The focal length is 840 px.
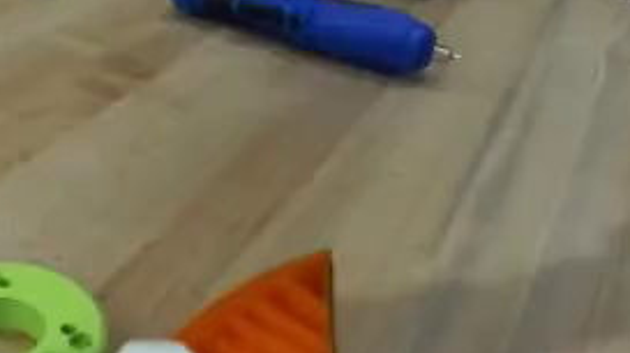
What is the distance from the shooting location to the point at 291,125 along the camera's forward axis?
0.565 metres

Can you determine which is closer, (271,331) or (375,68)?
(271,331)

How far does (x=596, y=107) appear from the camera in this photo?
685 millimetres

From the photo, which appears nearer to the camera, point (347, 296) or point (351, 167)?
point (347, 296)

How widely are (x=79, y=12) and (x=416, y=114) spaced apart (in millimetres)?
263

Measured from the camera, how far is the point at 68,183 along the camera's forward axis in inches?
18.31

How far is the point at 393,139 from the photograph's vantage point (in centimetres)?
57.7

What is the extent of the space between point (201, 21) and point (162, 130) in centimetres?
16.7

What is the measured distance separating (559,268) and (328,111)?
0.640 feet

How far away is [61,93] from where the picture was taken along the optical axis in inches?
21.29

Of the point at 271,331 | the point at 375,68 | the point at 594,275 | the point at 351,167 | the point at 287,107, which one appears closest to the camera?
the point at 271,331

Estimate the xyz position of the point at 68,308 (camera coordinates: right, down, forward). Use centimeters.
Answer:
(-10.6, 5.7, 35.7)

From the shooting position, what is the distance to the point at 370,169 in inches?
21.24

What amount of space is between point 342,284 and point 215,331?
0.922ft

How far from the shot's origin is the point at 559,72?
2.387 feet

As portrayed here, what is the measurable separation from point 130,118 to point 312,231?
147mm

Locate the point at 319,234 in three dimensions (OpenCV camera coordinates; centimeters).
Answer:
(0.3, 3.3, 47.2)

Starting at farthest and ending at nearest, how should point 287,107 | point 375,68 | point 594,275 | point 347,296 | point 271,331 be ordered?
point 375,68
point 287,107
point 594,275
point 347,296
point 271,331

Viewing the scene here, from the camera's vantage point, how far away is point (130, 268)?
16.41 inches

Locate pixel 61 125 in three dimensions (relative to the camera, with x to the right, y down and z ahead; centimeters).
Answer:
(-15.3, -3.0, 51.1)

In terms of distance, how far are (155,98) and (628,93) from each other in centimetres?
40.2

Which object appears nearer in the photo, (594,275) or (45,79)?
(594,275)

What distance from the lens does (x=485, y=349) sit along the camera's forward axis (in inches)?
16.48
